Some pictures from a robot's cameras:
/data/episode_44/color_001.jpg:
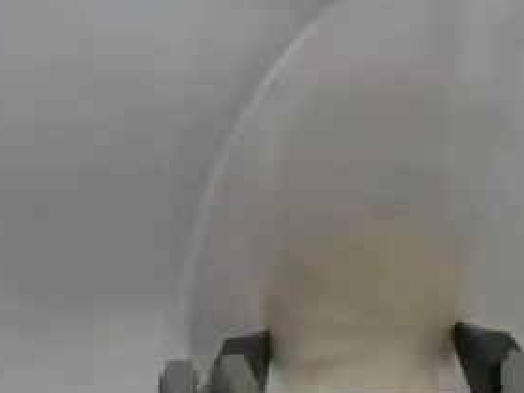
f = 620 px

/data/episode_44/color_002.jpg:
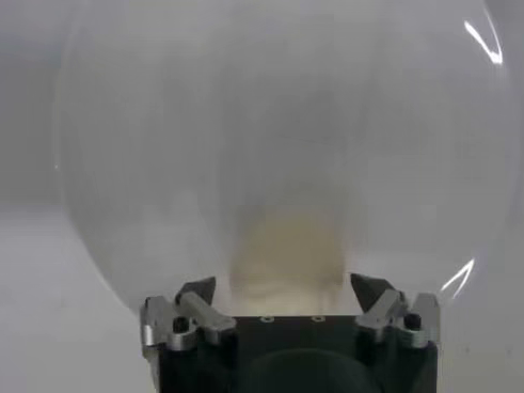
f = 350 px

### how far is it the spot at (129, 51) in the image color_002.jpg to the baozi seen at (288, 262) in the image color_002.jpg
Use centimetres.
16.7

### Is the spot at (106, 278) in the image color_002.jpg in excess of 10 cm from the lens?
Yep

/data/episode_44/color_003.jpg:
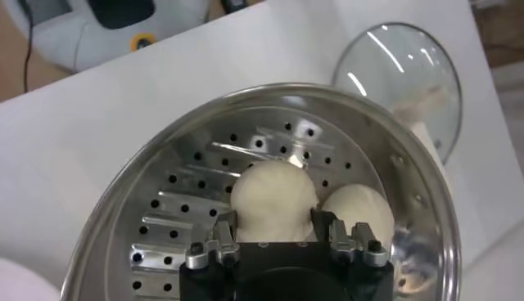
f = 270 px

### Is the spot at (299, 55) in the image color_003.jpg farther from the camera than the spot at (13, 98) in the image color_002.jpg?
Yep

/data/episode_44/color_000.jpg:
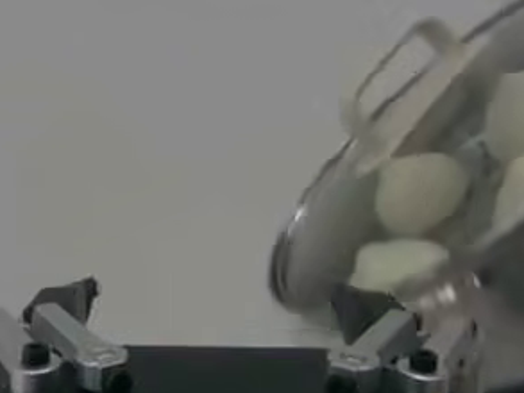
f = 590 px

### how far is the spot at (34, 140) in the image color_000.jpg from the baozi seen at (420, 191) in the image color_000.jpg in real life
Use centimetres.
40.0

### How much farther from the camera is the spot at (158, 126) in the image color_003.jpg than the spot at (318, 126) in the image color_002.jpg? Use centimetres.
11.3

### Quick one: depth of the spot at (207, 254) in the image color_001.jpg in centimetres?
22.8

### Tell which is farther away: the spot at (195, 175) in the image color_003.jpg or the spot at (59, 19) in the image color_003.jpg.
spot at (59, 19) in the image color_003.jpg

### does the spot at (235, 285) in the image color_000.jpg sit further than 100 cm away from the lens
Nope

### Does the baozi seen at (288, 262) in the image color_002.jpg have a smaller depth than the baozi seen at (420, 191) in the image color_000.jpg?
Yep

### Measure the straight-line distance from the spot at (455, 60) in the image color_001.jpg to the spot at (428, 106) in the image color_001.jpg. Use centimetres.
2.0

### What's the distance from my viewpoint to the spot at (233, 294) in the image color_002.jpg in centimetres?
24.1

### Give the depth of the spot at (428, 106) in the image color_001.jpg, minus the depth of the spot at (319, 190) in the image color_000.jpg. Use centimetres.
-24.8

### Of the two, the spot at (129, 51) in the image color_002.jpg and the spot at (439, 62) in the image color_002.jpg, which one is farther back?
spot at (439, 62) in the image color_002.jpg

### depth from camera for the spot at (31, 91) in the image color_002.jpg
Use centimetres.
21.2

